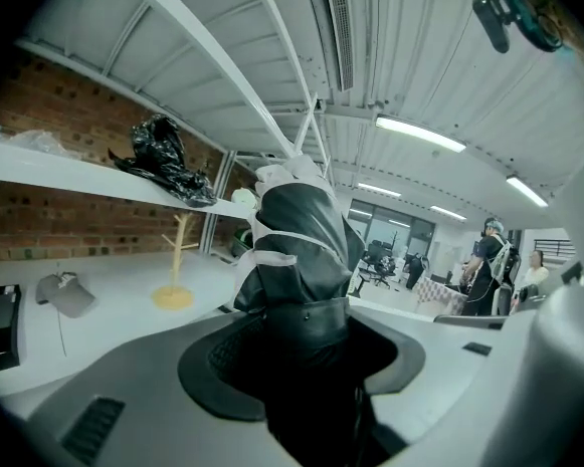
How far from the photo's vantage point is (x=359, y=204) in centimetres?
513.6

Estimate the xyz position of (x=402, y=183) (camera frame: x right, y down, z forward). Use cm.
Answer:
(288.2, -133.3, 332.0)

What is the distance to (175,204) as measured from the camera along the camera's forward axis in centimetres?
33.1

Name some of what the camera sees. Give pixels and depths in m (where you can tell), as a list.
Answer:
- umbrella [301,242]: 0.099 m
- person [489,263]

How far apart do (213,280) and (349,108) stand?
2.647 m

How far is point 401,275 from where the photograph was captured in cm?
413.0

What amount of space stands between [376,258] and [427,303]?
115.12 inches

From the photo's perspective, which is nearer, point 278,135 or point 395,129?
point 278,135

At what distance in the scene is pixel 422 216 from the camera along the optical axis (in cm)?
429.1

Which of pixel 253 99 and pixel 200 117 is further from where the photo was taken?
pixel 200 117

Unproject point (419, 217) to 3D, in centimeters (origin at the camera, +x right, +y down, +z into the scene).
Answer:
(446.6, -57.4, 433.3)

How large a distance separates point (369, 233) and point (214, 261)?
16.712 ft

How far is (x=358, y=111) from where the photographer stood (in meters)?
1.731

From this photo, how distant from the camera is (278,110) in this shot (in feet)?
3.498

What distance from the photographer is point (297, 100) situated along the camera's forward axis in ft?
2.905

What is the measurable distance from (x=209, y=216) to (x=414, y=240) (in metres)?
5.906

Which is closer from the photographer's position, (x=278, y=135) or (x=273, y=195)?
(x=273, y=195)

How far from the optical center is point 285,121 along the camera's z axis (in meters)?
1.184
